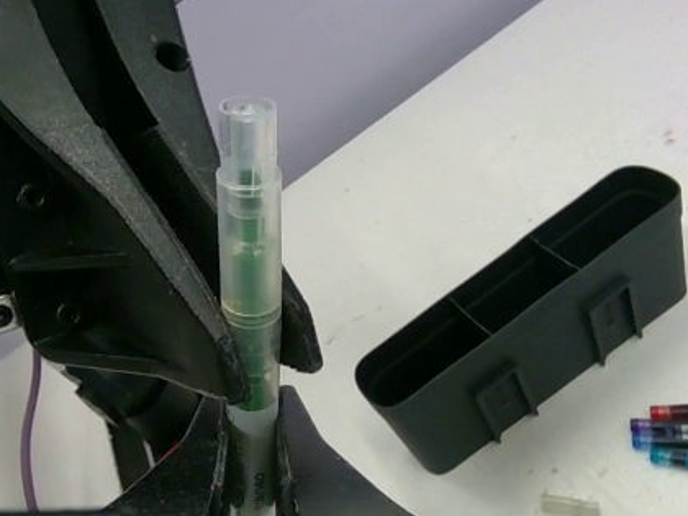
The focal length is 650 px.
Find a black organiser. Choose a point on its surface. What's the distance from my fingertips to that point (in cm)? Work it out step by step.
Where the fingertips would meet: pixel (257, 384), depth ≈ 14.9 cm
Black organiser: pixel (580, 287), depth ≈ 40.5 cm
Forward = object depth - fingertip depth = 40.5 - 14.9 = 25.6 cm
Right of the fingertips ≈ 20.2 cm
Down from the fingertips ≈ -3.0 cm
Distance = √(forward² + right² + down²) = √(25.6² + 20.2² + (-3.0)²) = 32.7 cm
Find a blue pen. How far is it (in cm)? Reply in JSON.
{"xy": [678, 459], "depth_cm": 38.8}
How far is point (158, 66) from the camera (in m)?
0.14
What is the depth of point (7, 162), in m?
0.14
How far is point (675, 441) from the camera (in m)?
0.40
